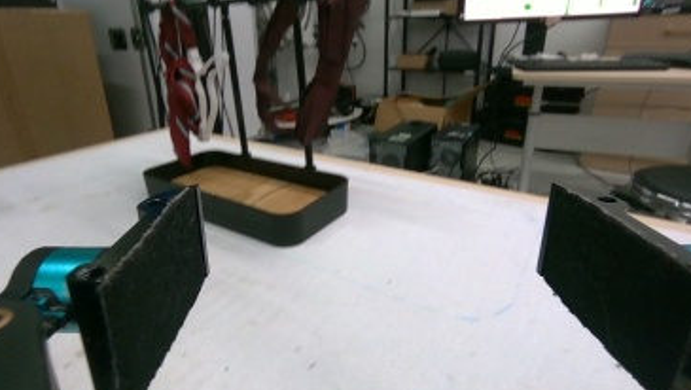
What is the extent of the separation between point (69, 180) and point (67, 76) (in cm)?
159.0

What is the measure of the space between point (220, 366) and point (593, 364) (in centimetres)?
19.5

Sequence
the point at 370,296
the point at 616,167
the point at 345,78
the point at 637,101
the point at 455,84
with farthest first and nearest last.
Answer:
the point at 345,78 > the point at 455,84 > the point at 616,167 > the point at 637,101 > the point at 370,296

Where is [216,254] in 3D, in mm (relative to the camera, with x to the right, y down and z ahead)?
(-101, 47, 320)

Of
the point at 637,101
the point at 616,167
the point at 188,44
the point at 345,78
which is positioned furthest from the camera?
the point at 345,78

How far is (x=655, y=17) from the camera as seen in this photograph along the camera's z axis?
1.96 m

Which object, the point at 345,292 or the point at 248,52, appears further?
the point at 248,52

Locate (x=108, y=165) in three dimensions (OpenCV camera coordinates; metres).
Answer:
(-0.312, -0.039, 0.527)

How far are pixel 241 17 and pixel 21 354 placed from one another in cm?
249.1

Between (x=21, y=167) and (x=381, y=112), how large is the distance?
2373 mm

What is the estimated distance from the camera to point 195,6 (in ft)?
1.25

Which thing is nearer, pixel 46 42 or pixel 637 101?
pixel 46 42

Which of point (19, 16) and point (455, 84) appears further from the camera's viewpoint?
point (455, 84)

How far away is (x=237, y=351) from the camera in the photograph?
226 millimetres

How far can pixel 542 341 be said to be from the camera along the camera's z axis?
23.3 centimetres

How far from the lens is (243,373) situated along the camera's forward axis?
212mm

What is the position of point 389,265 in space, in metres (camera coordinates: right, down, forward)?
(0.032, 0.052, 0.305)

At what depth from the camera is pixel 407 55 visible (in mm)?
3078

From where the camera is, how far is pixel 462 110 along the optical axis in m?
2.68

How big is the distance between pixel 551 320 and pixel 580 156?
8.255 feet

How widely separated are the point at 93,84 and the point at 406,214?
194.0cm

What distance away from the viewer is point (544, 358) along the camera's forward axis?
0.728 ft

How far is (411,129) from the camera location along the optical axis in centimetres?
183.0
